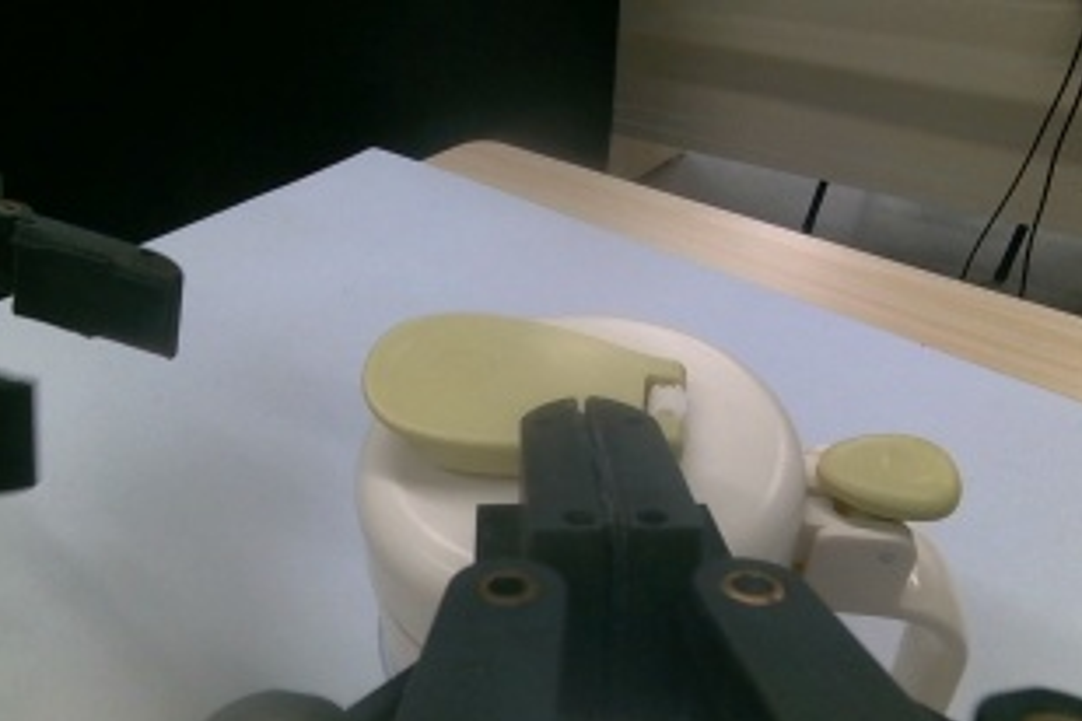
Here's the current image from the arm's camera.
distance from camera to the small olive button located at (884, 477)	0.121 m
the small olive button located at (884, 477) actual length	0.022 m
